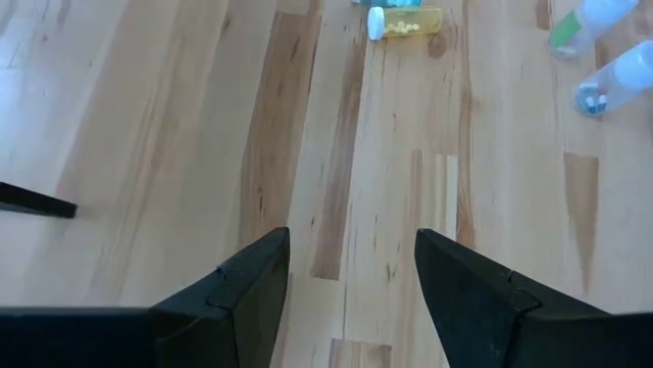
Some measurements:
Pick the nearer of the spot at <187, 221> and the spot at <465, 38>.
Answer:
spot at <187, 221>
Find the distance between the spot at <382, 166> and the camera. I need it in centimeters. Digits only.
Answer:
26.9
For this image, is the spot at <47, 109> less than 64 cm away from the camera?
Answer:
Yes.
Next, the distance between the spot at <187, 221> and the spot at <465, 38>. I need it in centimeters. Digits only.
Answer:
29.2
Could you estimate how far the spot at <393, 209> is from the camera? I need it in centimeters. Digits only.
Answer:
26.0
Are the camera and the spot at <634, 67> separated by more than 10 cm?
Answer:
Yes.
